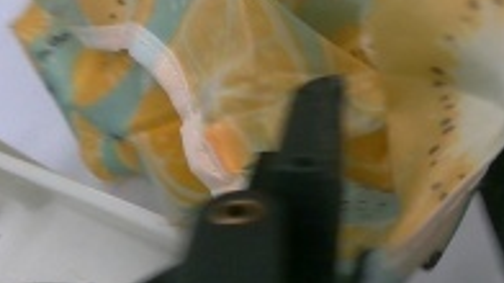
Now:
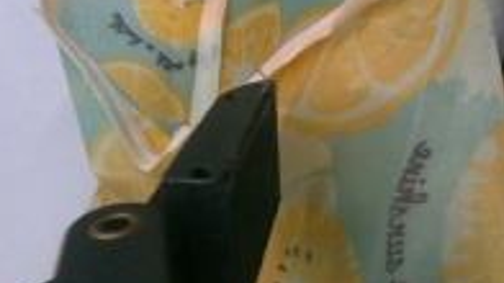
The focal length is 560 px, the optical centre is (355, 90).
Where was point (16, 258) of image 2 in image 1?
out of view
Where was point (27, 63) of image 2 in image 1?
out of view
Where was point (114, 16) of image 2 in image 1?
out of view
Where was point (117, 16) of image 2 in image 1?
out of view
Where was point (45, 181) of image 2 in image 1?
out of view
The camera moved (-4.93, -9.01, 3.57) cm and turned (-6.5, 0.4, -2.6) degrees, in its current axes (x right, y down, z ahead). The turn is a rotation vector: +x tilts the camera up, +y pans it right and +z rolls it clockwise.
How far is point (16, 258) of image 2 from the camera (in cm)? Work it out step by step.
Match in image 1: out of view, so can't triangulate
Depth ≈ 22.4 cm
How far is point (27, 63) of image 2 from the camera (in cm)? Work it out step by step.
Match in image 1: out of view, so can't triangulate
Depth ≈ 27.0 cm
